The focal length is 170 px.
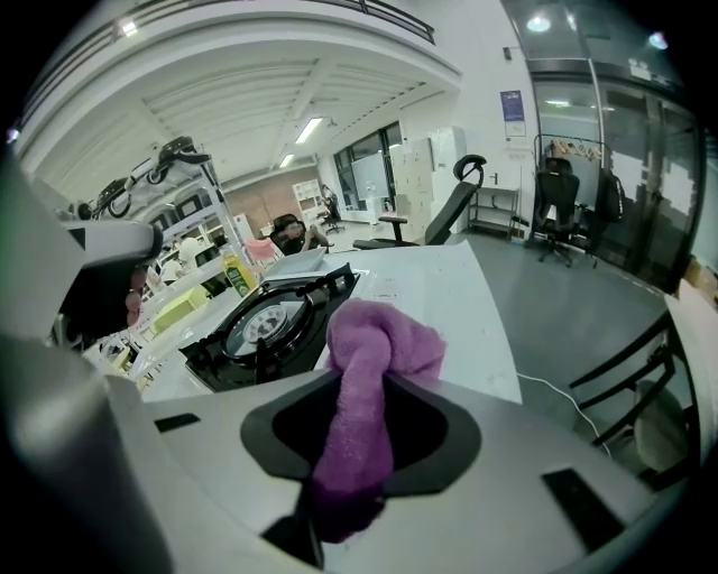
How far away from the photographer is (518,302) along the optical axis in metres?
1.134

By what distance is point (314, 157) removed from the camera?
16.092 feet

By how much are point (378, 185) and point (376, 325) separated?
506.5cm

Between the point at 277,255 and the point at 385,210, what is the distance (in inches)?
124.06

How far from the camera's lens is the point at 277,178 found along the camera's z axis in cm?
457.7

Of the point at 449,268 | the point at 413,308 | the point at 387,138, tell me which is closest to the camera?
the point at 413,308

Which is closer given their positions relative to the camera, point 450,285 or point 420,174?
point 450,285

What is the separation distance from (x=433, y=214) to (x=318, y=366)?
308.6cm

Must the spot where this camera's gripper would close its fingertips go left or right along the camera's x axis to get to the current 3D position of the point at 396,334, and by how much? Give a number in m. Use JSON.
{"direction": "right", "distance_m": 0.027}

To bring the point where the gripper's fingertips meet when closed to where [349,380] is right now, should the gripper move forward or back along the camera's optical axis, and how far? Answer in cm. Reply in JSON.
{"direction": "back", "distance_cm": 2.4}

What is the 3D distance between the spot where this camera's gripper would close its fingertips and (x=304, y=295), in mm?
144

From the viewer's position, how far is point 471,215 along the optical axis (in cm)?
243.3

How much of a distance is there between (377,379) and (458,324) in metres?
0.197

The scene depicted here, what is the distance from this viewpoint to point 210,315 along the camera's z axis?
1.203m

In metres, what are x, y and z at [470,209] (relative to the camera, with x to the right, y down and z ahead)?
(1.713, -1.273, 2.303)

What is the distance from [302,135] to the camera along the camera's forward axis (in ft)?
7.967

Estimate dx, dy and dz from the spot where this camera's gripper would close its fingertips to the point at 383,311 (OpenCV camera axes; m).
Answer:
(0.020, -0.038, 0.001)

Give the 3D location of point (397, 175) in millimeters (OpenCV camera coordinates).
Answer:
(656, -2174, 2868)

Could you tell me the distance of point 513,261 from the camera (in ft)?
5.161

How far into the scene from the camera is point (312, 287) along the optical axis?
8.83 inches

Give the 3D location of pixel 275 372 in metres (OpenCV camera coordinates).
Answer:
(-0.085, 0.081, 0.142)

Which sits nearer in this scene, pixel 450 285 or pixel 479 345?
pixel 479 345

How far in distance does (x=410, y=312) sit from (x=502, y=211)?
292.7cm

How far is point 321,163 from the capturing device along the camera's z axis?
4.939m

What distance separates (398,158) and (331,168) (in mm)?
3157

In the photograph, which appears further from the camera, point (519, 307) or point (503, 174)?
point (503, 174)

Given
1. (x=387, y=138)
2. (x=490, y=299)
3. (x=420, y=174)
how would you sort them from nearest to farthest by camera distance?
1. (x=490, y=299)
2. (x=420, y=174)
3. (x=387, y=138)
